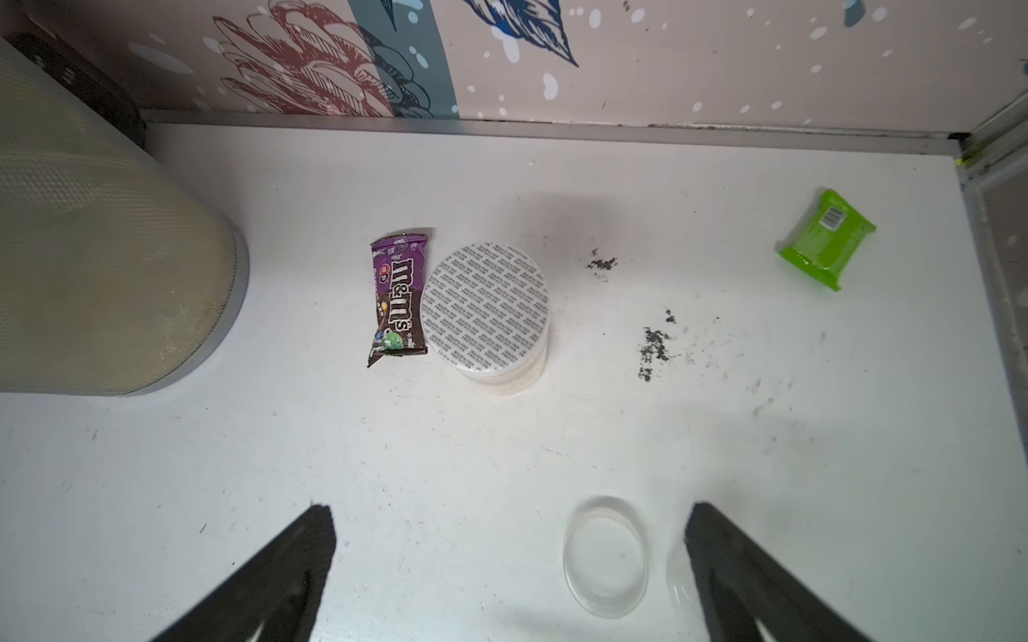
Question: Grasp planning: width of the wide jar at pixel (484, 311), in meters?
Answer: 0.084 m

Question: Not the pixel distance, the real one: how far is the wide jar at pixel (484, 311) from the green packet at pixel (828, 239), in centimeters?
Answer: 33.0 cm

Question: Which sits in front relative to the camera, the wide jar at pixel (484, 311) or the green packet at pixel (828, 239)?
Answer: the wide jar

